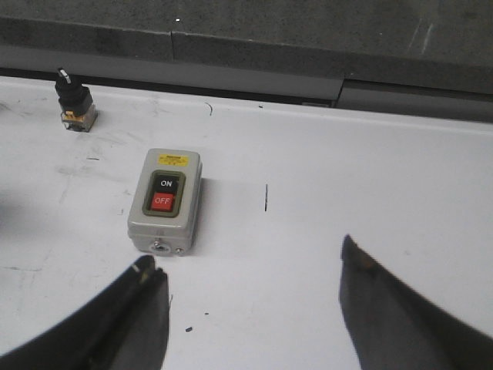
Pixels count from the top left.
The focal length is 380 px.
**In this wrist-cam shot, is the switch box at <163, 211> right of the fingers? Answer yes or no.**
No.

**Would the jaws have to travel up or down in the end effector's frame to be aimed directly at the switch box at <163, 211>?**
Down.

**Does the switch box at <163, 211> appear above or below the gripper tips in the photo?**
Above.

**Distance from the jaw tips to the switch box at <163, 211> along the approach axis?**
About 21.3 centimetres.

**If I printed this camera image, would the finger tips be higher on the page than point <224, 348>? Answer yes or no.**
Yes.

